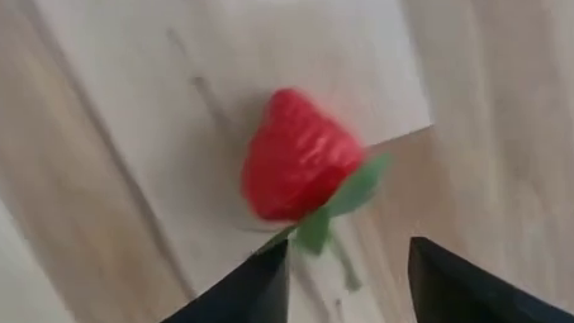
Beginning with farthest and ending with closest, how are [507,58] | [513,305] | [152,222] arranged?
[152,222]
[507,58]
[513,305]

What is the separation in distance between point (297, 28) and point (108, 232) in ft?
0.284

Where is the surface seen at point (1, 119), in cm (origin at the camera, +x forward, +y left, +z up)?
(12.9, 8.4, 1.2)

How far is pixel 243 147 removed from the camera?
0.124 metres

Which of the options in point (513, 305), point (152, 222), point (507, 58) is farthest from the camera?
point (152, 222)

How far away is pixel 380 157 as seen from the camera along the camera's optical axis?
12.0 centimetres

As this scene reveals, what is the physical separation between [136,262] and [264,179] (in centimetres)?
5.9

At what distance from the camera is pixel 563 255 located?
123 millimetres

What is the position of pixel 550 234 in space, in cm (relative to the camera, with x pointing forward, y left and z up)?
(12.1, -8.2, -2.3)

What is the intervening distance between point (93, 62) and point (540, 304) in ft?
0.408

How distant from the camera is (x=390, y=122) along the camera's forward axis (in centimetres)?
11.8

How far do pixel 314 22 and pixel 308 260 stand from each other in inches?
2.82

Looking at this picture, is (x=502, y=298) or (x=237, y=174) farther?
(x=237, y=174)

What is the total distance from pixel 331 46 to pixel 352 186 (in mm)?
39

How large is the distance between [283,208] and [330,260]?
0.032 metres

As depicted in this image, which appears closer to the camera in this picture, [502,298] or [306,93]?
[502,298]

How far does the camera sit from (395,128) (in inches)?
4.66

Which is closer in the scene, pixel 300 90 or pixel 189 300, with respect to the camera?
pixel 300 90

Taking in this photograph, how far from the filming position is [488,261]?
125mm

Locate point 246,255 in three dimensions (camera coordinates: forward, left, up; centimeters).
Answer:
(13.3, 1.3, -3.0)

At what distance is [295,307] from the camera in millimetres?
136

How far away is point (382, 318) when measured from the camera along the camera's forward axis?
134 millimetres

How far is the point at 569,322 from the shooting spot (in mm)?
60
